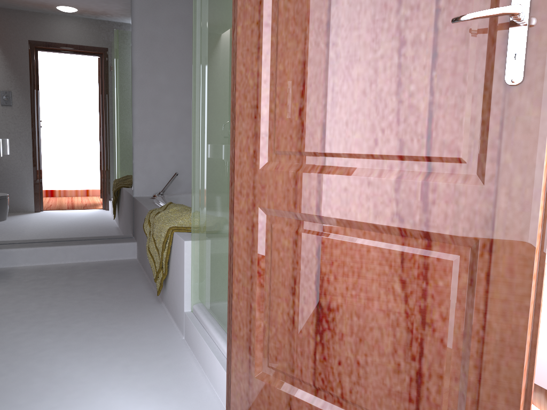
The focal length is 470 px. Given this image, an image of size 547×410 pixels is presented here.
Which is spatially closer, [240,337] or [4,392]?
[240,337]

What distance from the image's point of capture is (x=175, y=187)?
3826mm

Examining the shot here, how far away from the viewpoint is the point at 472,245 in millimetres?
803

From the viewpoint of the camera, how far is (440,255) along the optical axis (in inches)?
33.1

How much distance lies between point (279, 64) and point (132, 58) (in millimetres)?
2855

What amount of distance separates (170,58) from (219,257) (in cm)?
238

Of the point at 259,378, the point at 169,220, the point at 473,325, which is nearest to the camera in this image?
the point at 473,325

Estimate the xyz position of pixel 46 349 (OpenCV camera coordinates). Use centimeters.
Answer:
(-96, 61, 200)

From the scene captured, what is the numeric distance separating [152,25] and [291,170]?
3016 mm

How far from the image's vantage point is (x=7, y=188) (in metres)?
3.33

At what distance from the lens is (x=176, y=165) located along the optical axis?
12.5ft

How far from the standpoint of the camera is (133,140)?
12.0 ft

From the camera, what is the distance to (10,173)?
333 centimetres

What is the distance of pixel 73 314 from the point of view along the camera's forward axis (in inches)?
94.8

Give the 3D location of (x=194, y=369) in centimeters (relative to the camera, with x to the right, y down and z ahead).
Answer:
(-31, 65, 186)

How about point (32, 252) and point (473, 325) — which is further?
point (32, 252)

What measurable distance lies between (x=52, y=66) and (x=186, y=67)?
969 mm

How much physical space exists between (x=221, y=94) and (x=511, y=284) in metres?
1.25

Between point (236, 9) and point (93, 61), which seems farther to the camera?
point (93, 61)

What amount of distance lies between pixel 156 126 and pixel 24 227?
1208 mm

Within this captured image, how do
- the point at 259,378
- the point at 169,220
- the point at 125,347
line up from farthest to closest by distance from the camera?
the point at 169,220 > the point at 125,347 > the point at 259,378

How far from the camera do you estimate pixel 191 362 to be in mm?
1923

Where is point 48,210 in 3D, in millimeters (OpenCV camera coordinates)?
(-1643, 41, 3457)
